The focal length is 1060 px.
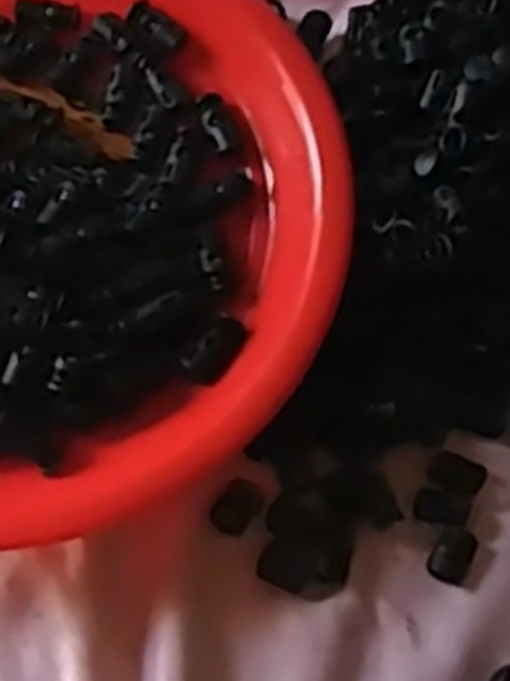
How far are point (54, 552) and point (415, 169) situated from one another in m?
0.196

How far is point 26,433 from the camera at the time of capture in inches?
14.92

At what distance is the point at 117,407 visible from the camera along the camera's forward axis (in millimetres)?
386

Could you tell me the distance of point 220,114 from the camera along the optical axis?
0.427 m

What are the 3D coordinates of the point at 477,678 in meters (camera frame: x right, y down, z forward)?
(0.080, 0.120, 0.391)

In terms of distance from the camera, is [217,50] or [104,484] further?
[217,50]

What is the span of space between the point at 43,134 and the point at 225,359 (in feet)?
0.380

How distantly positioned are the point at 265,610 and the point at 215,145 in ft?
0.588

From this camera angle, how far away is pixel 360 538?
0.402 meters

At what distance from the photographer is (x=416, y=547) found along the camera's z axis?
40.5 centimetres

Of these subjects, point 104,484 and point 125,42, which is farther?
point 125,42

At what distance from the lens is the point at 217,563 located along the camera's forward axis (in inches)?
15.69

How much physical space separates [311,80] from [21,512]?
0.199 metres

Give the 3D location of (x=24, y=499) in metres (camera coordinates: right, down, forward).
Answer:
(-0.081, 0.055, 0.374)

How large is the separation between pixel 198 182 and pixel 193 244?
2.7 centimetres

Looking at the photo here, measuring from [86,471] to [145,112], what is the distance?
0.147 metres

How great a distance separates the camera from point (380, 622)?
15.62 inches

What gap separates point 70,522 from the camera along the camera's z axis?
0.374m

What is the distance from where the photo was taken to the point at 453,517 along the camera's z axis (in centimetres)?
40.2

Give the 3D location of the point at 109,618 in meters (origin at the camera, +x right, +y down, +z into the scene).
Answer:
(-0.051, 0.097, 0.379)
